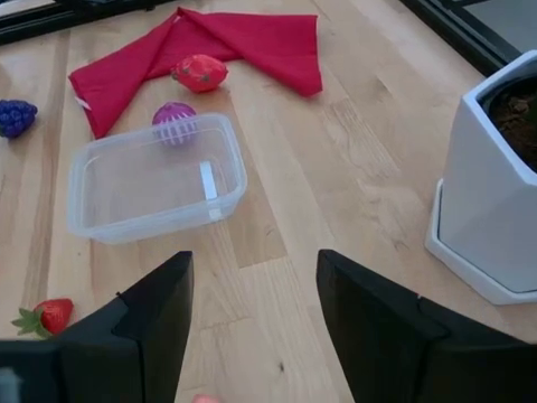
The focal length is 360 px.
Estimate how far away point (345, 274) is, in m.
0.084
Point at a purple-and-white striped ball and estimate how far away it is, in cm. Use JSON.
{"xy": [177, 134], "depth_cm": 40.5}
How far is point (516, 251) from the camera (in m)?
0.234
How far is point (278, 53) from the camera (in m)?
0.506
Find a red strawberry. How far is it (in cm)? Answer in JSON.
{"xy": [45, 320], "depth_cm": 30.9}
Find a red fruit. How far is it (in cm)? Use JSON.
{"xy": [199, 72], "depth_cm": 46.7}
